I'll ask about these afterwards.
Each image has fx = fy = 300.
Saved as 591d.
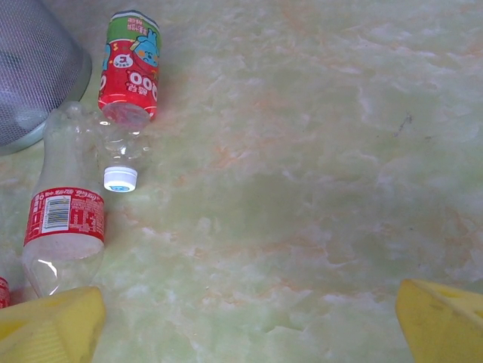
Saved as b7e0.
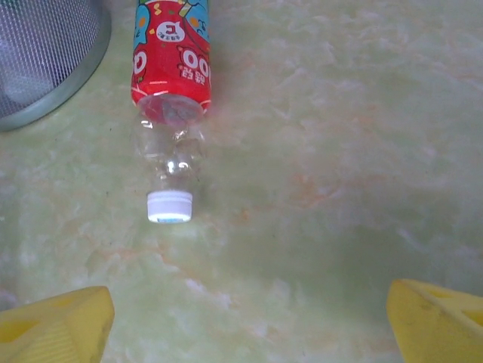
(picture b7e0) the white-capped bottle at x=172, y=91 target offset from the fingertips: left by 0.052 meters, up by 0.044 meters and forward by 0.143 meters
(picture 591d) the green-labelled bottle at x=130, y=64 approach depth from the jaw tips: 0.264 meters
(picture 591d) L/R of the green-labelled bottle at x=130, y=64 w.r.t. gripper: left
